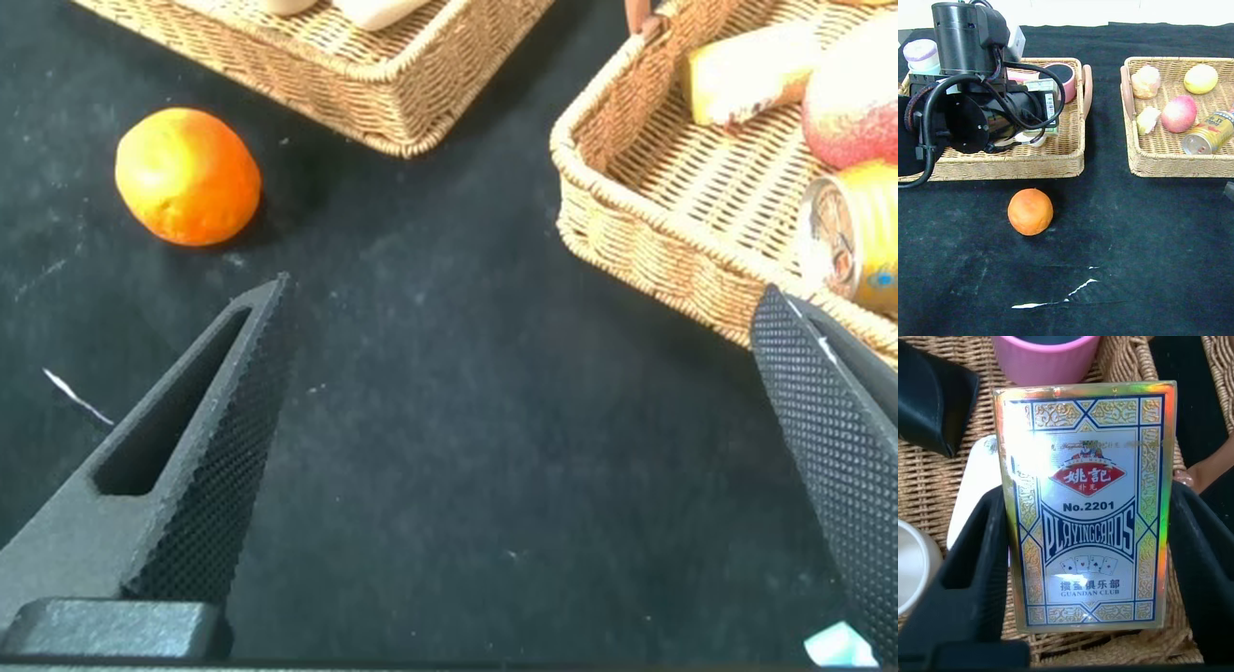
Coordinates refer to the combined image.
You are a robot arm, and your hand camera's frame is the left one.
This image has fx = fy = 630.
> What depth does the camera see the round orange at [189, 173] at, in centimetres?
Approximately 32.5 cm.
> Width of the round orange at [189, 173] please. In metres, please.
My estimate is 0.070 m.
